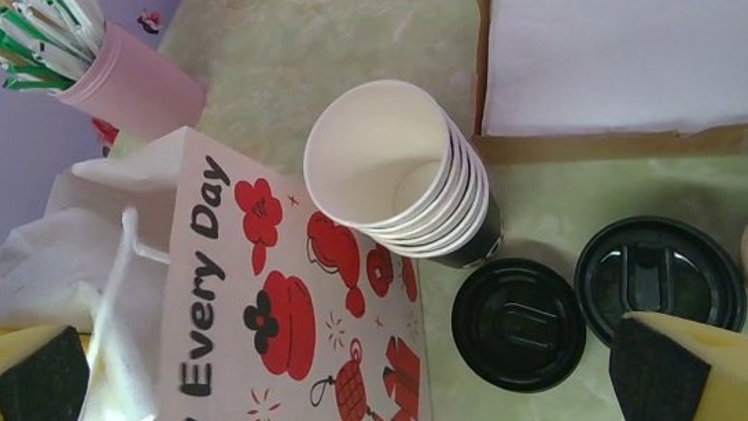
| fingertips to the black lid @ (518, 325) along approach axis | 22.0cm |
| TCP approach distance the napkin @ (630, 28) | 34.8cm |
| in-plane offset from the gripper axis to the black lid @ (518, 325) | right by 12.7cm / down by 21.1cm |
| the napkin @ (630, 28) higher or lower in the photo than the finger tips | higher |
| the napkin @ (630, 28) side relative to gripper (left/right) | right |
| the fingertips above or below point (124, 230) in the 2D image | below |
